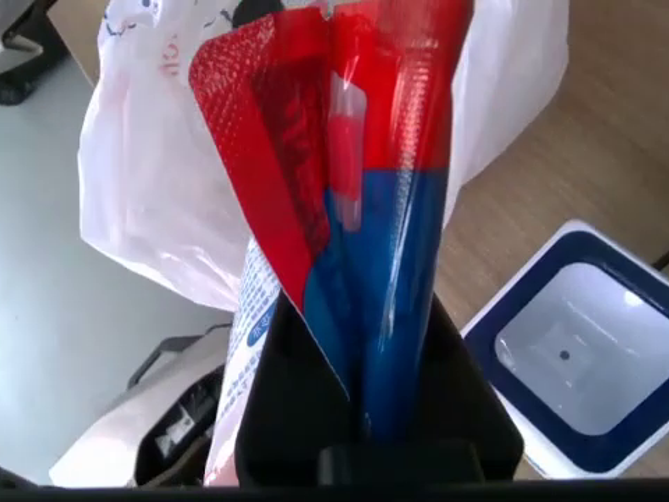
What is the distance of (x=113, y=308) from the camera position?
1260 millimetres

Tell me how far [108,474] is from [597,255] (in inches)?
39.79

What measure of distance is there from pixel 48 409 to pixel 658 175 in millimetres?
1449

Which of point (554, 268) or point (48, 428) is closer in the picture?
point (554, 268)

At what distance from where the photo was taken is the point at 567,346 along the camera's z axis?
0.749 feet

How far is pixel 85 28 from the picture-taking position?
1.662ft

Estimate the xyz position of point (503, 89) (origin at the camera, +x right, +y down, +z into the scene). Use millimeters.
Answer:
(97, -93, 270)

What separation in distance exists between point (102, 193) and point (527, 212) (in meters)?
0.276

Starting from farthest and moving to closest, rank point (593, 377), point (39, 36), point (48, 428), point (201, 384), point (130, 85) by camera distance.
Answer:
point (39, 36)
point (48, 428)
point (201, 384)
point (130, 85)
point (593, 377)

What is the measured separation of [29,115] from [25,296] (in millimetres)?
709

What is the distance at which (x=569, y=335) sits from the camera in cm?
22.9

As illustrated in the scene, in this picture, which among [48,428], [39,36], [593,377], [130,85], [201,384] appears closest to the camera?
[593,377]

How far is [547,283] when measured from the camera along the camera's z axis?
237 mm

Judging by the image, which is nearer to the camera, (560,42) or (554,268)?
(554,268)

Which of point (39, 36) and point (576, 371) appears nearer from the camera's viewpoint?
point (576, 371)

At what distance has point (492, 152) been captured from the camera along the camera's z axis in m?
0.315

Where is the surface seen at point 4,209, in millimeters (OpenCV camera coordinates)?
(-1136, -142, 1494)

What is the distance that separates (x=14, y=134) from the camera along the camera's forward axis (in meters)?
1.594

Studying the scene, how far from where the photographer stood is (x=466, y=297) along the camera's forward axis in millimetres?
308

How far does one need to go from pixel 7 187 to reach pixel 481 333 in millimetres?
1789

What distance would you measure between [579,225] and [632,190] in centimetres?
9.5

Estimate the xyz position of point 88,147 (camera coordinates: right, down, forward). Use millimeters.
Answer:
(-148, -63, 265)

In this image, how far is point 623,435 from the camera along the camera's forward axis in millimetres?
213
